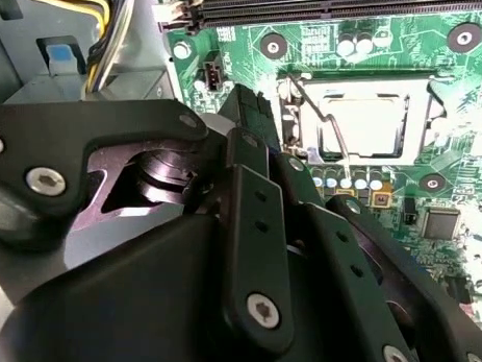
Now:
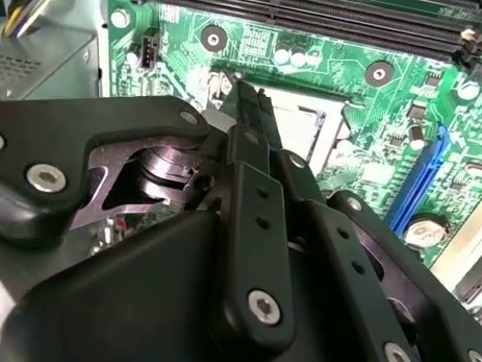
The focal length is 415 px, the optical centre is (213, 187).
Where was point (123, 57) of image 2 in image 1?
[192, 85]
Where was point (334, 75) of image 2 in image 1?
[411, 52]
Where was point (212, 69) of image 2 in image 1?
[279, 76]
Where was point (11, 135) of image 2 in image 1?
on the gripper
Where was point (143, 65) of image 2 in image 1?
[210, 88]
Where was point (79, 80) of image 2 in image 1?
hidden
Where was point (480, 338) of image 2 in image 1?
on the gripper
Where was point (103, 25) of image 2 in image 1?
[170, 59]
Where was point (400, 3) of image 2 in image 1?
out of view
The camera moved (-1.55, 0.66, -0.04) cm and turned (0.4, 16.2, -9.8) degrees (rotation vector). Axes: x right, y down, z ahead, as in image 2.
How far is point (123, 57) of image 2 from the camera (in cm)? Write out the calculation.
Same point in image 1: (192, 85)
Lens distortion: small
With the camera's turn undone = (192, 85) rotated by (-0.4, -16.2, 9.8) degrees = (89, 70)
Shift in x = 89 - 123 = -34 px
Pixels from centre = 89 - 213 = -124 px
Depth = (focal length * move right - pixels from centre * move ahead) / shift = (415 * (-1.55) - (-124) * (-0.04)) / (-34) = (-643.25 - 4.96) / (-34) = -648.21 / (-34) = 19.1 cm
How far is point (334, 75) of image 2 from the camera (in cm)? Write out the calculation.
Same point in image 1: (411, 52)
Lens distortion: small
With the camera's turn undone = (411, 52) rotated by (-0.4, -16.2, 9.8) degrees = (299, 90)
Shift in x = 299 - 334 = -35 px
Pixels from centre = 299 - 213 = 86 px
Depth = (focal length * move right - pixels from centre * move ahead) / shift = (415 * (-1.55) - 86 * (-0.04)) / (-35) = (-643.25 - (-3.44)) / (-35) = -639.81 / (-35) = 18.3 cm
